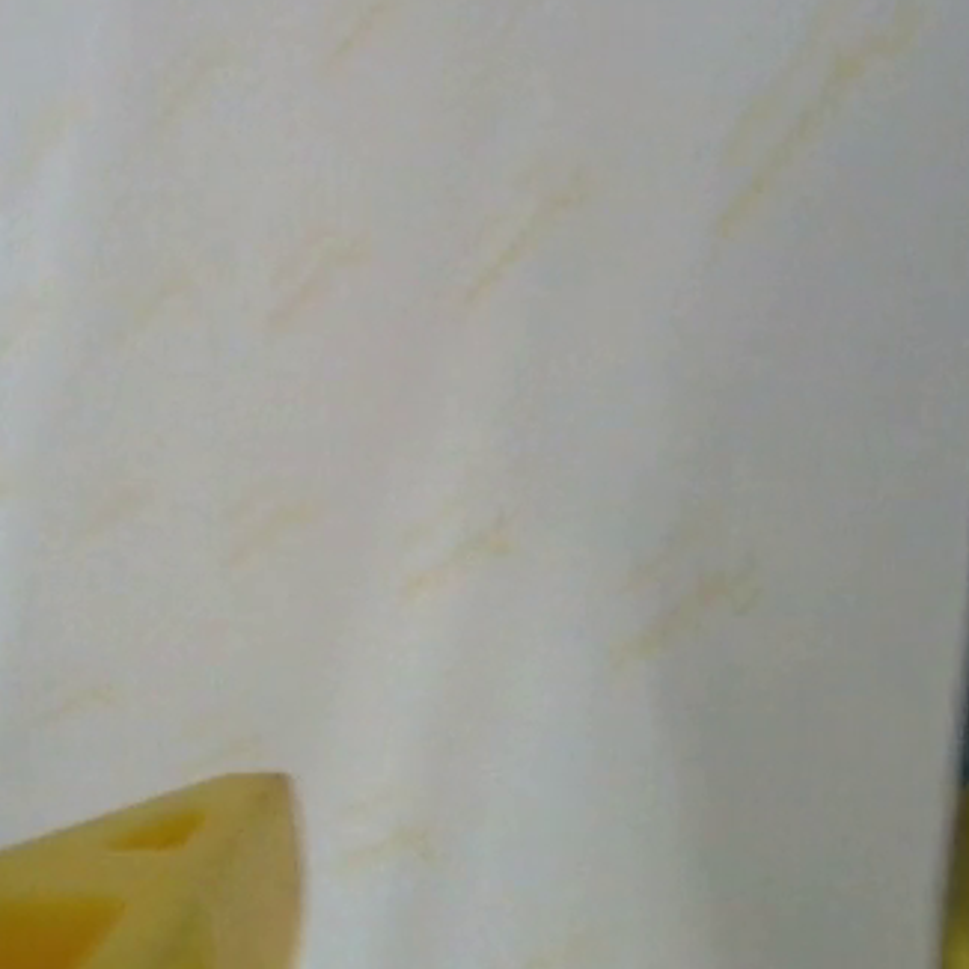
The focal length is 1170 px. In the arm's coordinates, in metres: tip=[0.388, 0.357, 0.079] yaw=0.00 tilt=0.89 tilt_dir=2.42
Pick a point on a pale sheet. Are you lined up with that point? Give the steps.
Pale sheet: at (483, 75)
Where the gripper would land if it went straight down: (875, 717)
Offset right in the picture ≈ -0.057 m
Offset up in the picture ≈ 0.090 m
Picture right, in the arm's axes = (cos(yaw), sin(yaw)) = (cos(0.00), sin(0.00)) = (1.000, 0.000)
Picture up, in the arm's axes = (-sin(yaw), cos(yaw)) = (0.000, 1.000)
Move = offset right × picture right + offset up × picture up = -0.057 × (1.000, 0.000) + 0.090 × (0.000, 1.000) = (-0.057, 0.090) m
New position = tip + move = (0.388, 0.357) + (-0.057, 0.090) = (0.331, 0.447) m
Length of the move = √((-0.057)² + 0.090²) = 0.107 m
Lined up (within 0.02 m)? 0.107 ≥ 0.02, so no
